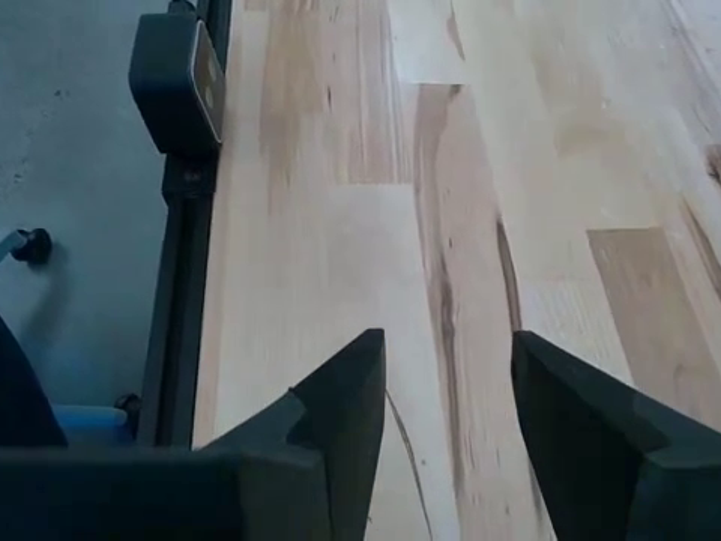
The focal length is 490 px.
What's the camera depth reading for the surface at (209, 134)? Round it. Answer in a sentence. It's 0.23 m away.
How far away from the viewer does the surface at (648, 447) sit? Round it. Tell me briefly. 0.06 m, roughly.
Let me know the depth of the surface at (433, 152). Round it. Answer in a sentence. Its depth is about 0.26 m.
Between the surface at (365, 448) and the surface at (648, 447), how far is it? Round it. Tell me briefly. About 0.04 m.
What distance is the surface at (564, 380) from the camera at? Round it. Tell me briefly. Close to 0.08 m.
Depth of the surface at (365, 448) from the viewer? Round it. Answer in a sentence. It's 0.08 m away.
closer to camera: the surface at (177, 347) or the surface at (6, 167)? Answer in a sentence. The surface at (177, 347) sits closer.
